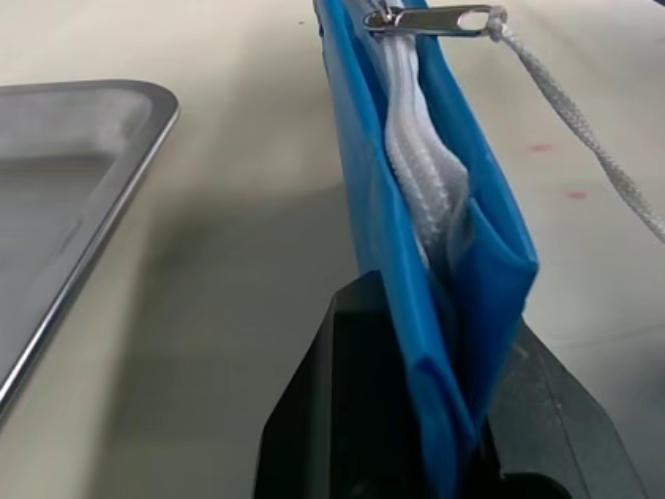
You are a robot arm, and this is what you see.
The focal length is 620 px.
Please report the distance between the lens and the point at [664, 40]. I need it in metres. In this image, the depth of the point at [664, 40] is roughly 0.314 metres.
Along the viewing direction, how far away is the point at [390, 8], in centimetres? The distance between the lens and the point at [390, 8] is 10.3 centimetres.
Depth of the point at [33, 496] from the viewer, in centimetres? The range from the camera to the point at [33, 496] is 13.7 centimetres.
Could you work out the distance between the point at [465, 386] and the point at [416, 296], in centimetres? Measured point to point, the point at [465, 386] and the point at [416, 296] are 1.1 centimetres apart.
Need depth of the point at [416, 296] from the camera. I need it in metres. The point at [416, 296] is at a depth of 0.065 metres.
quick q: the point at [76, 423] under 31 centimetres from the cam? yes
